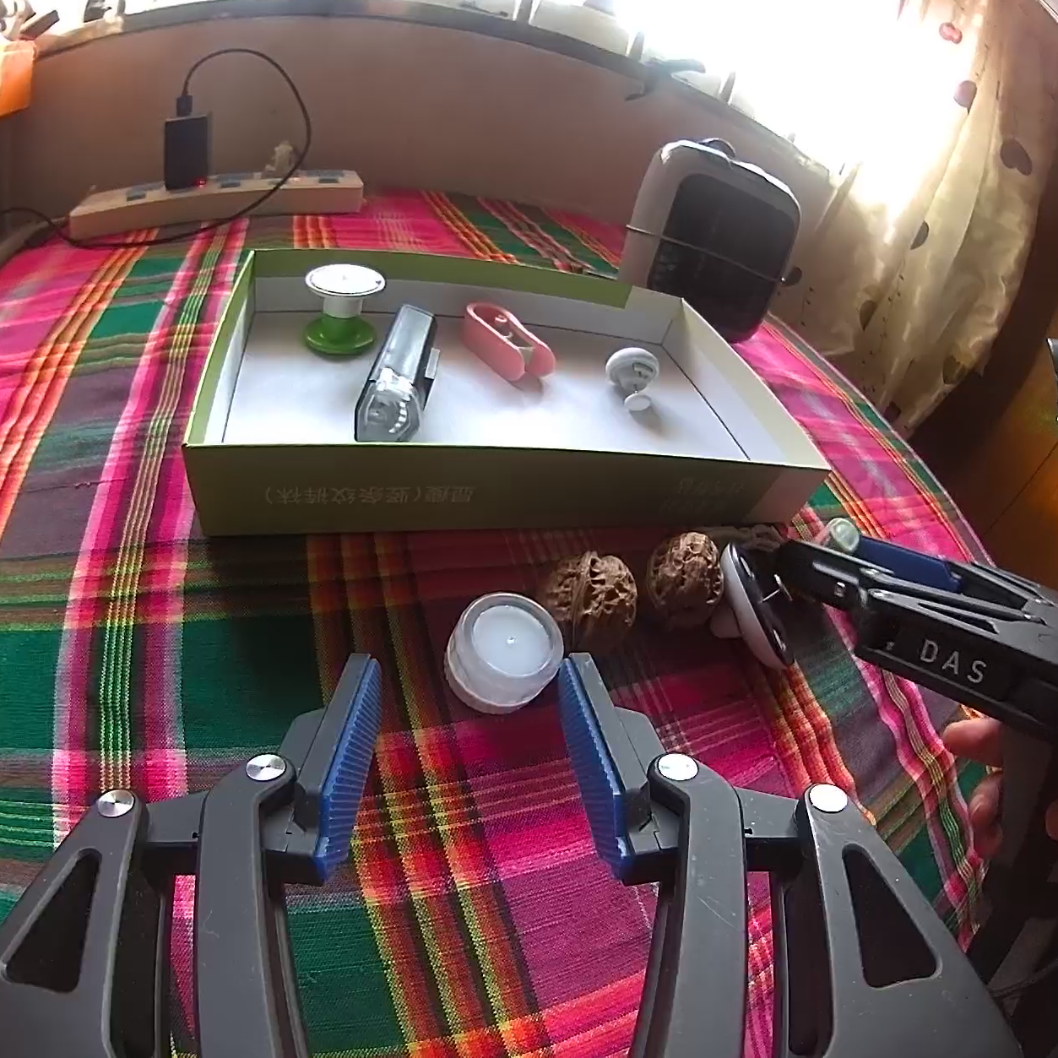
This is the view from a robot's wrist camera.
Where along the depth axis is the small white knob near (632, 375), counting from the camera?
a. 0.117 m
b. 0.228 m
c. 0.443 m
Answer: b. 0.228 m
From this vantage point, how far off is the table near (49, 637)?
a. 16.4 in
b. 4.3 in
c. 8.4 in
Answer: b. 4.3 in
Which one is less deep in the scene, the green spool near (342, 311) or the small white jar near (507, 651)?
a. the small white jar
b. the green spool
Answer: a. the small white jar
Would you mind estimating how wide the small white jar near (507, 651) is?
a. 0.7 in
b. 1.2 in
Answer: b. 1.2 in
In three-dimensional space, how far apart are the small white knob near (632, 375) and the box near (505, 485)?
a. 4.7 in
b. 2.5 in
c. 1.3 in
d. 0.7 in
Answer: a. 4.7 in
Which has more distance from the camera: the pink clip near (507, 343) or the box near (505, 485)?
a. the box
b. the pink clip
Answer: b. the pink clip
